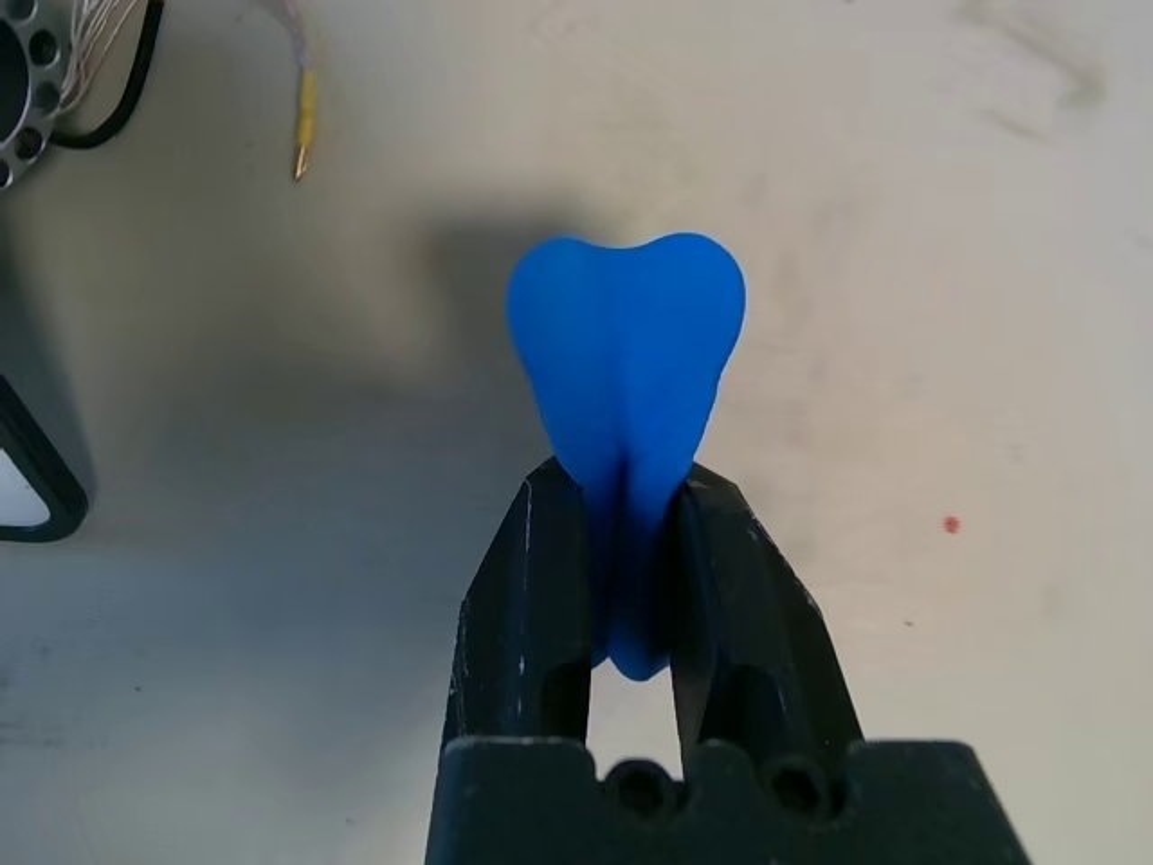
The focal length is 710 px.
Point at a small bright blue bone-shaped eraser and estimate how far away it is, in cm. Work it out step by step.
Location: (629, 352)
Endpoints: (625, 250), (643, 676)
Span in the image = √((643 - 625)² + (676 - 250)²) = 426 px
Physical span ≈ 6.7 cm
Depth = focal length · physical span / span in the image = 710 · 6.7 / 426 = 11.2 cm
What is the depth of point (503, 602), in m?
0.090
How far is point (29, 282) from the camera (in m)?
0.153
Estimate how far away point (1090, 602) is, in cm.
15.0
